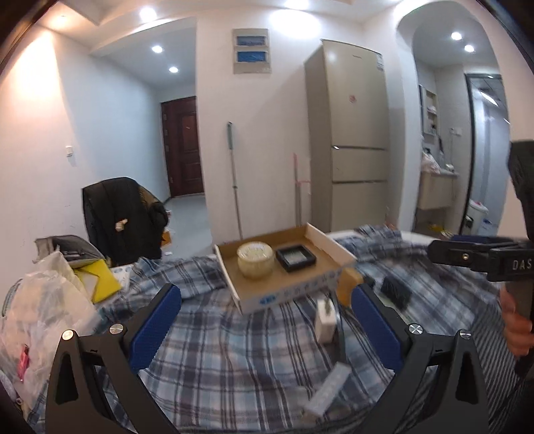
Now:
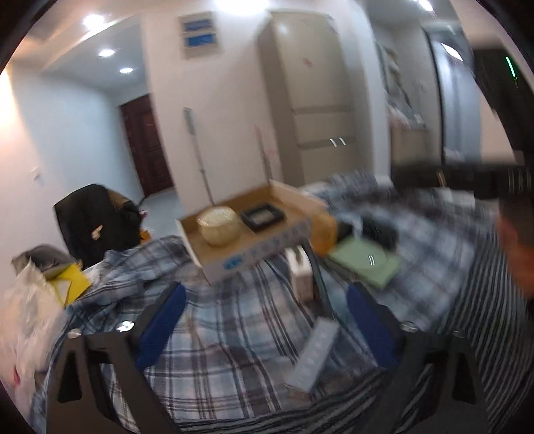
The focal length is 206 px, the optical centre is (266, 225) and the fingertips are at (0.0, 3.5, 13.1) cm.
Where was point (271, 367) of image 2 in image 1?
[289, 393]
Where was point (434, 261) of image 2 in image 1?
[435, 325]
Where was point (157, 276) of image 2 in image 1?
[191, 295]
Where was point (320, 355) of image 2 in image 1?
[333, 391]
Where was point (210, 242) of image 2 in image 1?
[245, 274]
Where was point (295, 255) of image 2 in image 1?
[325, 307]
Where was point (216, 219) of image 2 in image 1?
[254, 254]
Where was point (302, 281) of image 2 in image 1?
[327, 329]
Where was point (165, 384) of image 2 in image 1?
[192, 395]
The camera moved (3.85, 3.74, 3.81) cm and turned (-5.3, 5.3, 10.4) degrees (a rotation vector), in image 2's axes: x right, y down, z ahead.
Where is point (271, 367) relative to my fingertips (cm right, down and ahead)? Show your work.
In image 1: (289, 393)
Lens distortion: too large to triangulate
Depth by eye: about 16.0 cm
Right of the camera: about 0.4 cm
Down from the camera: about 13.3 cm
Offset = (right, down, depth) - fingertips = (0.4, 13.3, 16.0) - (0.0, 3.5, 13.1) = (0.4, 9.8, 2.9) cm
Would the fingertips close on that exact spot? no
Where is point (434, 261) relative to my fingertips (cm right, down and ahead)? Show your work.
In image 1: (435, 325)
Lens distortion: too large to triangulate
Depth by eye: about 22.5 cm
Right of the camera: about 24.8 cm
Down from the camera: about 5.4 cm
Offset = (right, down, depth) - fingertips = (24.8, 5.4, 22.5) - (0.0, 3.5, 13.1) = (24.8, 1.9, 9.4) cm
Would the fingertips close on that exact spot? no
